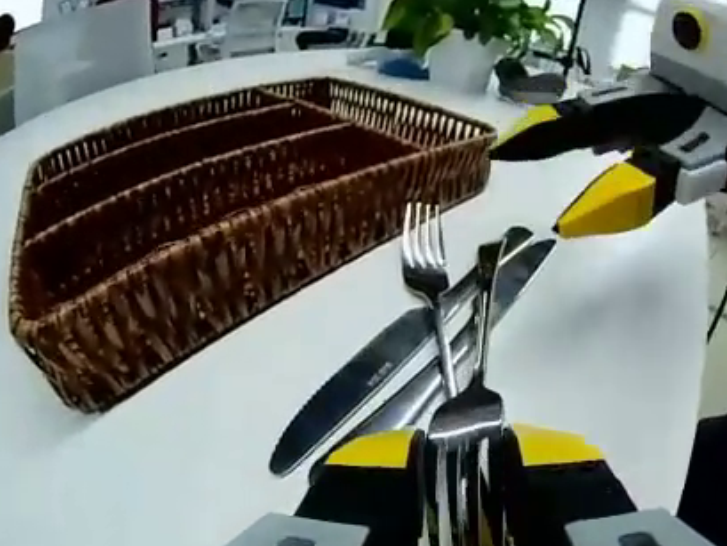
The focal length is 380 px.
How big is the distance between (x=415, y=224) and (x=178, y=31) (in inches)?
171.61

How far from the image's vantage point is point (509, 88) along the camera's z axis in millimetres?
628

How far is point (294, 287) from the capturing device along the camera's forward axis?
0.192m

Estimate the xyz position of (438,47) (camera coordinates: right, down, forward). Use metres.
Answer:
(0.125, -0.445, 0.635)

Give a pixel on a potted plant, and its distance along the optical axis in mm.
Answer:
(459,2), 529 mm

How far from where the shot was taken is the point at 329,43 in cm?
163.2

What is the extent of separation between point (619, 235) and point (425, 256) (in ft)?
0.600

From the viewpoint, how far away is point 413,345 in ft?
0.548

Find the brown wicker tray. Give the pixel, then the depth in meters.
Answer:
[253,233], 0.157 meters

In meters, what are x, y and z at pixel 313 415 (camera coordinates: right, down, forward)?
(-0.021, 0.055, 0.140)

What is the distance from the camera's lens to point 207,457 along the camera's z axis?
0.407ft

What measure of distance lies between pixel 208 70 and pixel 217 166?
75.3cm

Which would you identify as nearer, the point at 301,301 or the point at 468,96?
the point at 301,301

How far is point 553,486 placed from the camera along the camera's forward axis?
65 mm

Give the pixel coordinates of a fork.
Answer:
(471,404)

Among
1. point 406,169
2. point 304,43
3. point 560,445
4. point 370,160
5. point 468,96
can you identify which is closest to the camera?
point 560,445

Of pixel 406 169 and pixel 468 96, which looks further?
pixel 468 96

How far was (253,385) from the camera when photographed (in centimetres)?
15.1

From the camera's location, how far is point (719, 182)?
0.113m

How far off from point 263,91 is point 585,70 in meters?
3.348
